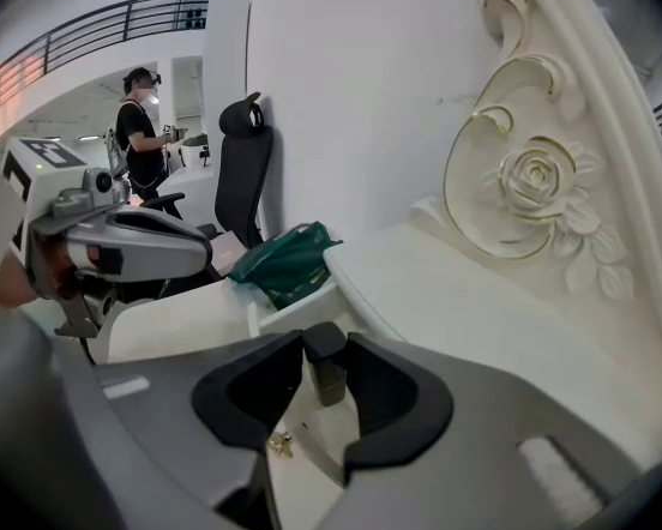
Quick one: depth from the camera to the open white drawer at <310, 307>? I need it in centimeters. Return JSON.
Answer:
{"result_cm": 15.1}
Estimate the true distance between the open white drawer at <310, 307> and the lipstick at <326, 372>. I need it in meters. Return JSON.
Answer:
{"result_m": 0.059}
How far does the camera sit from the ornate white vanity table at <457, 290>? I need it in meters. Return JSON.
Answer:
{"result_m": 0.134}
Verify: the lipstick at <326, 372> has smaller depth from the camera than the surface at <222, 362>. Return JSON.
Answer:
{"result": false}
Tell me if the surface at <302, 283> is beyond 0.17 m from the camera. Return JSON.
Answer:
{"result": true}
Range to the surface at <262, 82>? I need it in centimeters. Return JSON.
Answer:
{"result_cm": 52.9}
